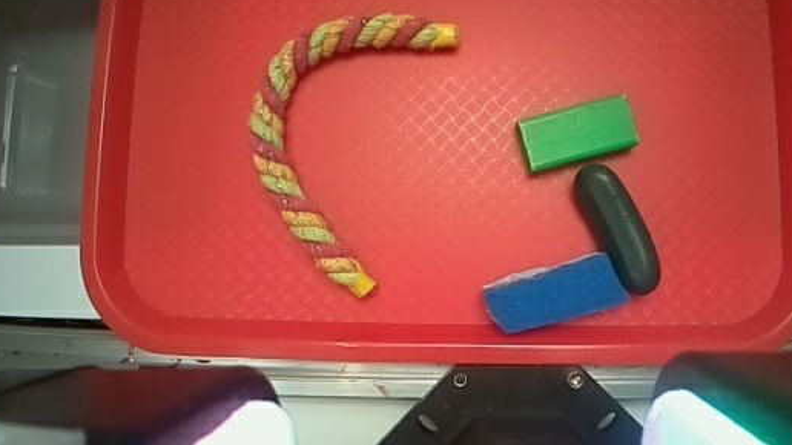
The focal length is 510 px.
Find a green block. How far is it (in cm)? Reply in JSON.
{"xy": [577, 134], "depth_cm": 27.1}
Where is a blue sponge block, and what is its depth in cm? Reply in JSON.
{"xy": [553, 292], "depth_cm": 25.5}
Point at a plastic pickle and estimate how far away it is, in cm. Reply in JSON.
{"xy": [619, 227], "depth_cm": 25.2}
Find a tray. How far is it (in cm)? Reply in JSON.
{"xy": [441, 319], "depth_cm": 27.7}
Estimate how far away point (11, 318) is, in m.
0.297
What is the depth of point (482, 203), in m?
0.281
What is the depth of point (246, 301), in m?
0.282
